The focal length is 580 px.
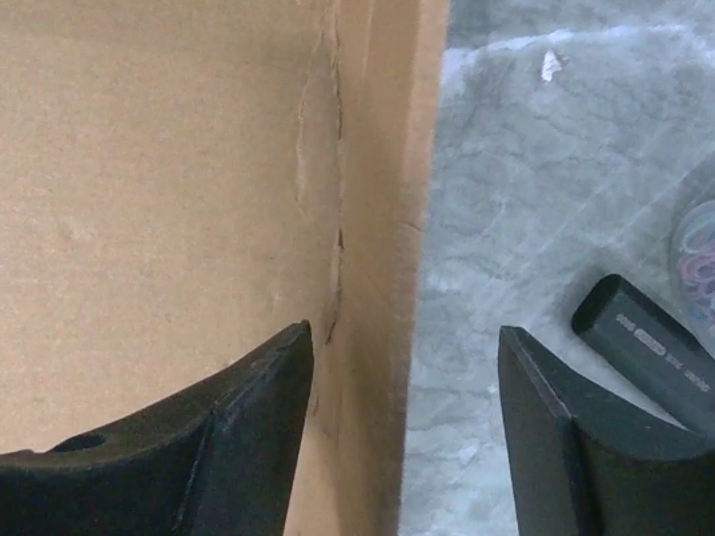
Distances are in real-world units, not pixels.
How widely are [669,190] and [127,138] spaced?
0.537 ft

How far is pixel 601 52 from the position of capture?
167mm

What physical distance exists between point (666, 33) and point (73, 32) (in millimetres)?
165

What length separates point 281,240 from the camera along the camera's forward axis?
162mm

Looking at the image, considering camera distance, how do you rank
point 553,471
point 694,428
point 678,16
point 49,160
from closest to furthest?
point 553,471
point 49,160
point 678,16
point 694,428

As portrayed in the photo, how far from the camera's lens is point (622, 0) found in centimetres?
16.4

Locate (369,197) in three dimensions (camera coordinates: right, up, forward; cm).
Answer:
(0.3, 1.5, 12.7)

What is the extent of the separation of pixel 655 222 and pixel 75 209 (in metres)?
0.17

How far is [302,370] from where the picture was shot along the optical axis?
141mm

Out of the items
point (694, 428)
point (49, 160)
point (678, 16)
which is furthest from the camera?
point (694, 428)

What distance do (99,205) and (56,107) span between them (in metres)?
0.03

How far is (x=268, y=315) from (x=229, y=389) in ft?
0.22

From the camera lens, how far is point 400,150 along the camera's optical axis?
10.3cm

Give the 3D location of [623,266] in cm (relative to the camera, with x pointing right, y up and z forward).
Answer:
(9.0, 0.0, 18.5)

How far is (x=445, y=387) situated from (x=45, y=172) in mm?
124

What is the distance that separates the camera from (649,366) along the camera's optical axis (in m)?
0.18

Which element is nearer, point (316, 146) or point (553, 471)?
point (553, 471)

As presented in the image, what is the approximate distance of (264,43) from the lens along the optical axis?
5.91 inches

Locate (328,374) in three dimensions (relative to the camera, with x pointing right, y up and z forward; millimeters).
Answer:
(-8, -31, 168)

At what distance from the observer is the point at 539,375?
9.9 centimetres

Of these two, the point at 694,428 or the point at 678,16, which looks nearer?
the point at 678,16

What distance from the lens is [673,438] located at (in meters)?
0.07
